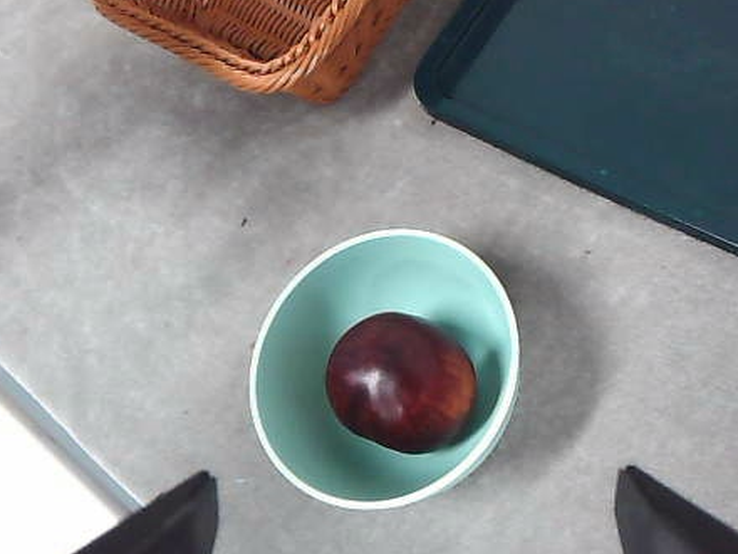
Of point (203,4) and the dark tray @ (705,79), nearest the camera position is the dark tray @ (705,79).
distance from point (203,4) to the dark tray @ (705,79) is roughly 32.0 cm
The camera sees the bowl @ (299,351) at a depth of 36.1 cm.
